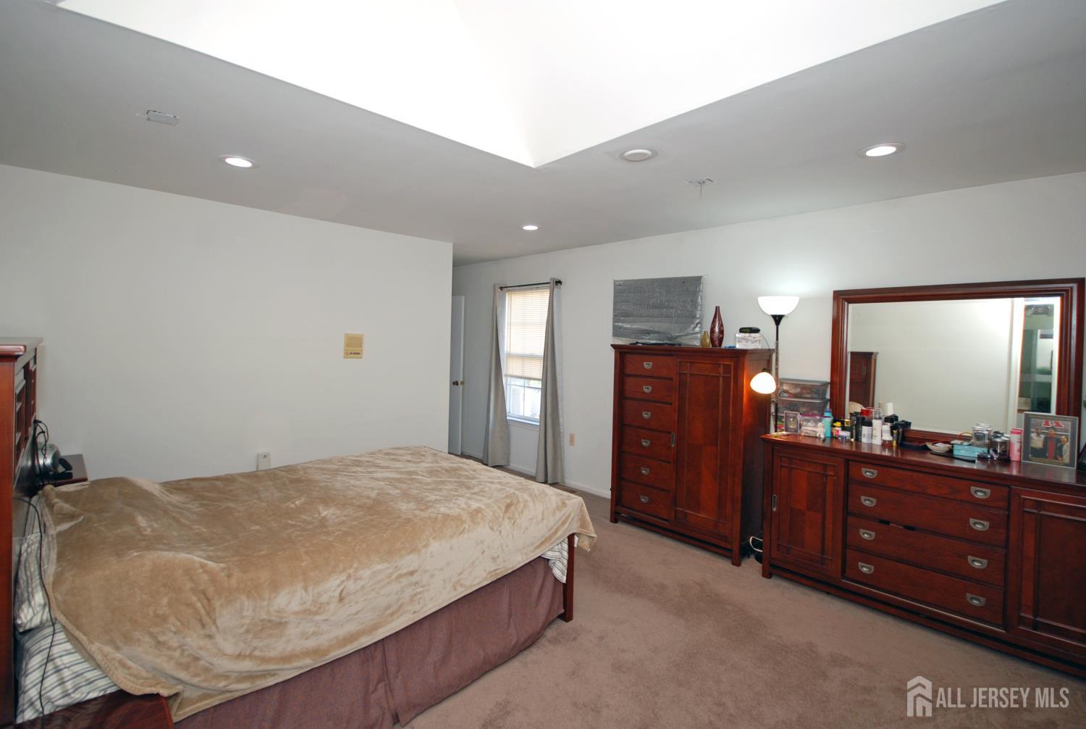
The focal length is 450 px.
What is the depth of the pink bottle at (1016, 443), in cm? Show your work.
Endpoints: (1016, 428), (1014, 461)
Actual size: about 17.9 cm
Apparent size = sqrt((1016 - 1014)^2 + (461 - 428)^2) = 33 px
Depth = focal length * actual size / apparent size = 450 * 17.9 / 33 = 244.1 cm
